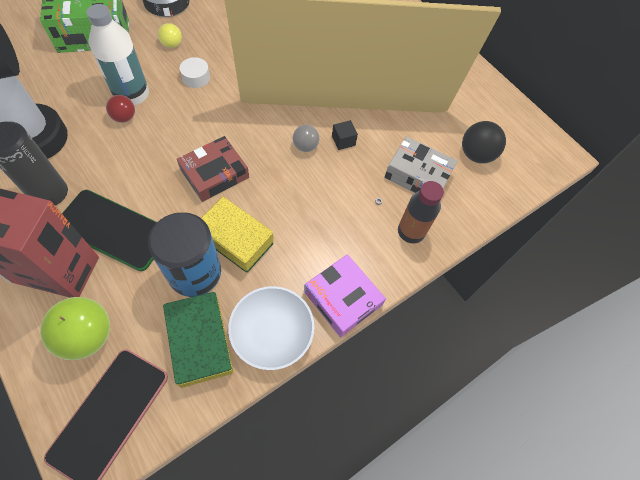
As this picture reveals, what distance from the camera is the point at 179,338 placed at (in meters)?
0.589

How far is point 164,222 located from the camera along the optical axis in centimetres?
57.0

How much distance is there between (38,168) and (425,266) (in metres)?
0.546

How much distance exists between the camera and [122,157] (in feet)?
2.420

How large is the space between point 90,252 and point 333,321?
0.339 metres

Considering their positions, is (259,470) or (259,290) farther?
(259,470)

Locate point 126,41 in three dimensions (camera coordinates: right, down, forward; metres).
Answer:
(-0.285, -0.292, 0.695)

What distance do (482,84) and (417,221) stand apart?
1.213 feet

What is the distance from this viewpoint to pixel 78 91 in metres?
0.790

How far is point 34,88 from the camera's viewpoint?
0.787 m

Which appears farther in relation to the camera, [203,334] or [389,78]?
[389,78]

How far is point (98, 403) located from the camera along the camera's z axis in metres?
0.569

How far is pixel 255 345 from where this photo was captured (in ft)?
2.023

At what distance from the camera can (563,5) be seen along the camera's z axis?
710mm

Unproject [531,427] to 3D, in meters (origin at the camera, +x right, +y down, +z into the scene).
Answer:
(0.200, 0.177, 0.446)

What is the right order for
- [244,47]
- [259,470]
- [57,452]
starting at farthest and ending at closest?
[259,470] → [244,47] → [57,452]

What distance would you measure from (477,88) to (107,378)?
2.473 feet
